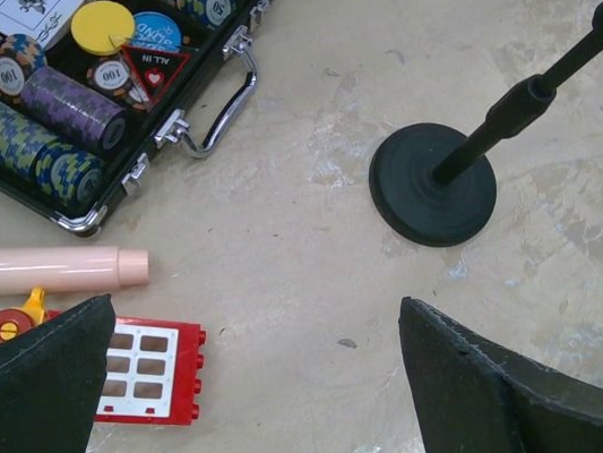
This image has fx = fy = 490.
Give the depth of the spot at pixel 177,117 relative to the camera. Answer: Roughly 36 cm
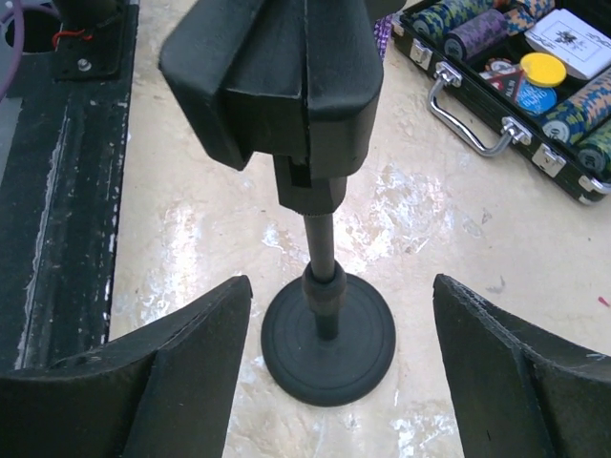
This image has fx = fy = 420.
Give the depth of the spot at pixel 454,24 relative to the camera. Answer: Roughly 46 cm
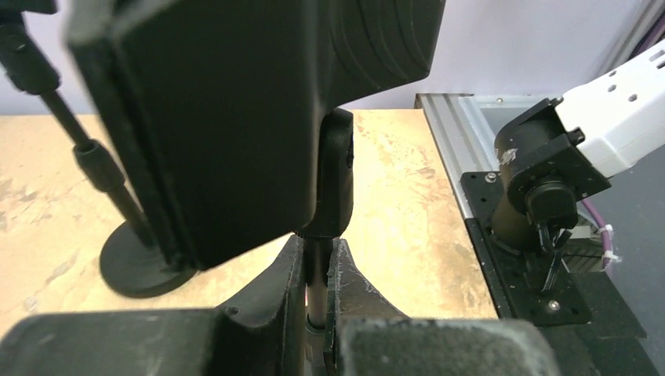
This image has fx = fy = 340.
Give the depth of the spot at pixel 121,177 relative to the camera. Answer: Roughly 29 cm
